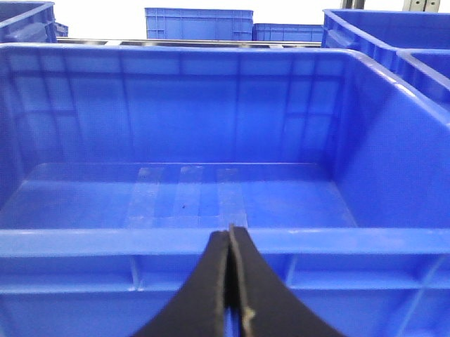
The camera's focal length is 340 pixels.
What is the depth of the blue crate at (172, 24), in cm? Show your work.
Real span ≈ 31.1 cm
Opposite edges: (146, 23), (252, 25)
Span in the image = √((252 - 146)² + (25 - 23)²) = 106 px
Distance from the camera = focal length · real span / span in the image = 340 · 31.1 / 106 = 99.8 cm
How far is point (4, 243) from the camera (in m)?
0.138
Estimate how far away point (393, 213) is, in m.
0.303
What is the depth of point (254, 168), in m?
0.455
